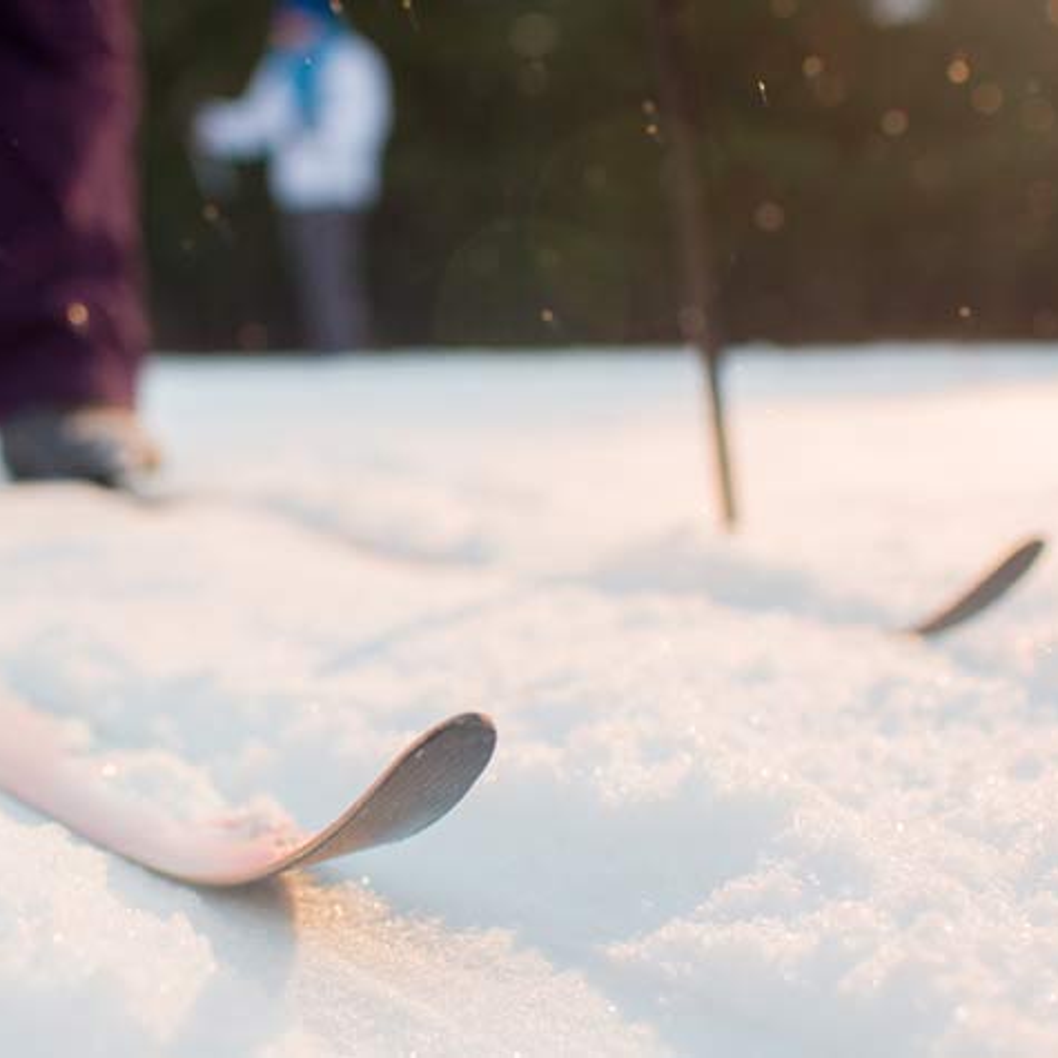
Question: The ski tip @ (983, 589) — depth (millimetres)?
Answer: 1575 millimetres

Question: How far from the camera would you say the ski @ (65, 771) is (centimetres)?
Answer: 143.4 centimetres

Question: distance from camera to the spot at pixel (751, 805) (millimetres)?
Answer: 1333 millimetres

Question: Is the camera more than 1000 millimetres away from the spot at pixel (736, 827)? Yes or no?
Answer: yes

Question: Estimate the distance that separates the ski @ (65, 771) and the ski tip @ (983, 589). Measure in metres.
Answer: 0.542 metres

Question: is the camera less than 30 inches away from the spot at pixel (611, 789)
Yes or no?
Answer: no

